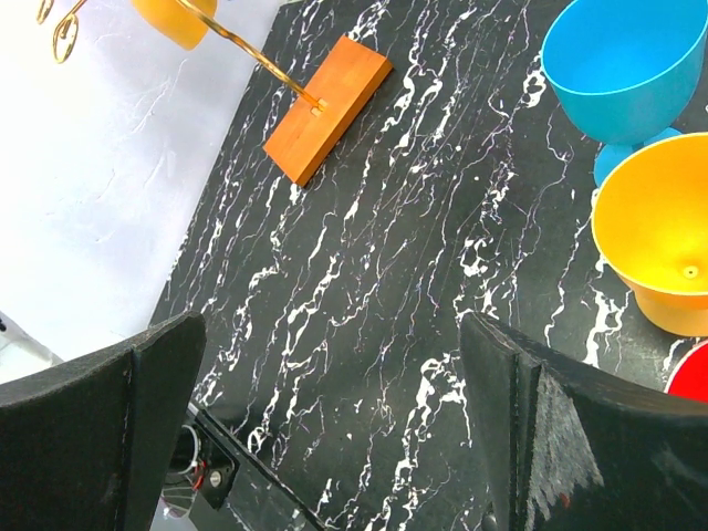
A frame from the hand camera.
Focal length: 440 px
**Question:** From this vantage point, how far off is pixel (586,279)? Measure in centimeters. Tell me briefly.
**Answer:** The depth is 38.0 centimetres.

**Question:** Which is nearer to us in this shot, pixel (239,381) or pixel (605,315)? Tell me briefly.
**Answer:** I'd say pixel (605,315).

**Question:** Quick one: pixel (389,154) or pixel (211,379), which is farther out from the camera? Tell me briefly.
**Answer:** It would be pixel (211,379).

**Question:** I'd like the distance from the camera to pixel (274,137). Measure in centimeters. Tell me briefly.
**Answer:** About 68.9 centimetres from the camera.

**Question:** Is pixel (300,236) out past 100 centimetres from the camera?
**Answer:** No

